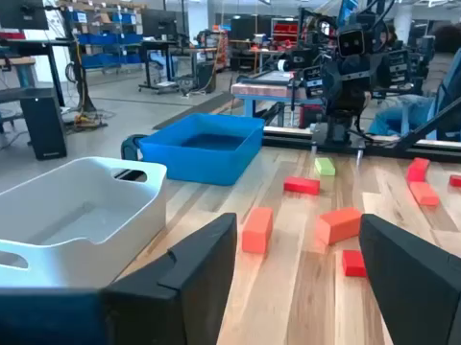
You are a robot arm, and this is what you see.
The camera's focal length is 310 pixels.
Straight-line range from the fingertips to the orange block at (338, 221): 0.31 metres.
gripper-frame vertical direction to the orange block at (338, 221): Down.
